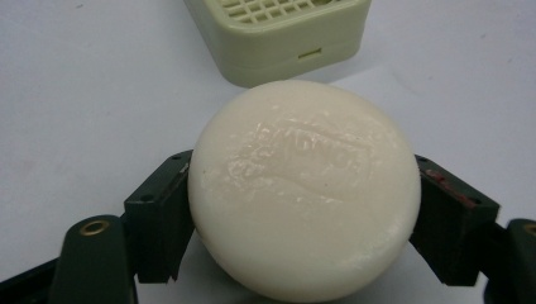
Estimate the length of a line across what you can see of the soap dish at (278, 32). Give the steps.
True size: about 8.2 cm
Opposite edges: (206, 43), (359, 43)
Apparent size = 359 - 206 = 153 px
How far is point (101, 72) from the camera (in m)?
0.145
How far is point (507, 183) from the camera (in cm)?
11.6
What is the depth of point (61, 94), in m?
0.138
